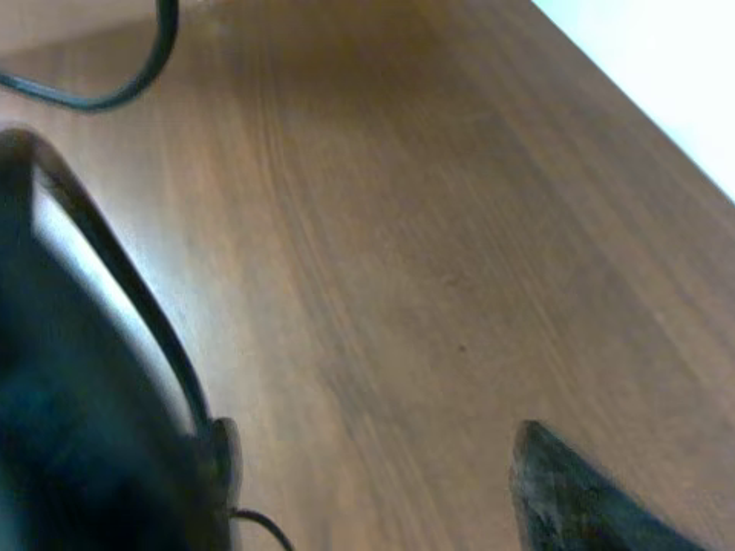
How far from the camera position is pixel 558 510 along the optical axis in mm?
68

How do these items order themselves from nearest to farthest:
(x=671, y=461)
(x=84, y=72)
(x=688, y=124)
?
1. (x=671, y=461)
2. (x=688, y=124)
3. (x=84, y=72)

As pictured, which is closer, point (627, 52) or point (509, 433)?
point (509, 433)

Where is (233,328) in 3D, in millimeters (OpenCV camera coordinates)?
(-119, 47, 446)

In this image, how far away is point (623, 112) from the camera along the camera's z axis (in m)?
0.552

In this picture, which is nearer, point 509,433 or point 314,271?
point 509,433

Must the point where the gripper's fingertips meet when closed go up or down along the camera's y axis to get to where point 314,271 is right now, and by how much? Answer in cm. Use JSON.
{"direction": "up", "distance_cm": 3.8}

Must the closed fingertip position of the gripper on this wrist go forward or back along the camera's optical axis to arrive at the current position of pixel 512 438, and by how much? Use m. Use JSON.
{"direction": "forward", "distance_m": 0.281}

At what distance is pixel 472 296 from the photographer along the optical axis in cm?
44.4

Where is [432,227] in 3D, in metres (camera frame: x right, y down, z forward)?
(0.064, -0.047, 0.487)

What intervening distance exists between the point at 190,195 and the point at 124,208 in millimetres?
71

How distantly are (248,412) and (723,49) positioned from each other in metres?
0.520

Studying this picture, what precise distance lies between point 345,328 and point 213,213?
197mm

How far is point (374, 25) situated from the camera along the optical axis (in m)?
0.680

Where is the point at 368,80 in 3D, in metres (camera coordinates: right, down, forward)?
(0.001, -0.242, 0.616)

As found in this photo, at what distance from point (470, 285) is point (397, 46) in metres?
0.371

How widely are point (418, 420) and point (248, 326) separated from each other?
170mm

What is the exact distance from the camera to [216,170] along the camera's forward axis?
21.73 inches

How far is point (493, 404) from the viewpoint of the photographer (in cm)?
39.0

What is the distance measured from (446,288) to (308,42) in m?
0.421

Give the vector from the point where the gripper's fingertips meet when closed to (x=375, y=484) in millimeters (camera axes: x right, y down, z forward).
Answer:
(5, 120, 271)

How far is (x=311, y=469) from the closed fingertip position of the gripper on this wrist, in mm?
306

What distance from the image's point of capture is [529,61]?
2.011 feet

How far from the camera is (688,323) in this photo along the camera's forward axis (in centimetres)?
41.3

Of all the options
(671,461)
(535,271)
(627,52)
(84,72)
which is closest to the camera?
(671,461)

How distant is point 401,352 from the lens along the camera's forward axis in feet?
1.379

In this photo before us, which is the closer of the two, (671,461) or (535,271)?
(671,461)
